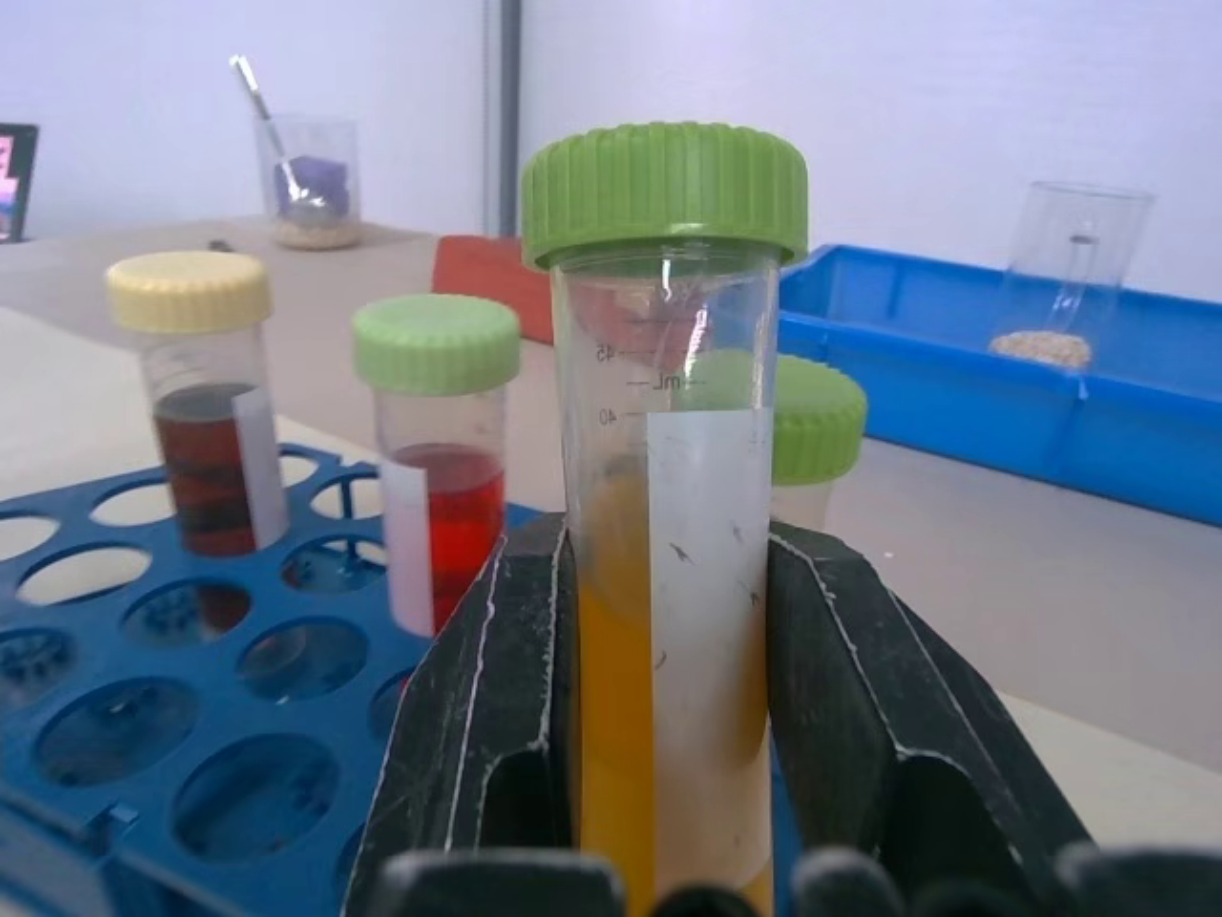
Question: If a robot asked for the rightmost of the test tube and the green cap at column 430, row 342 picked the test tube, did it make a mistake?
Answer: no

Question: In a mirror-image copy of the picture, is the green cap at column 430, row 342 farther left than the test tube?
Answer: no

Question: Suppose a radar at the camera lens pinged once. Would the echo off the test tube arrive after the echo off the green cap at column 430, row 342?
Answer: no

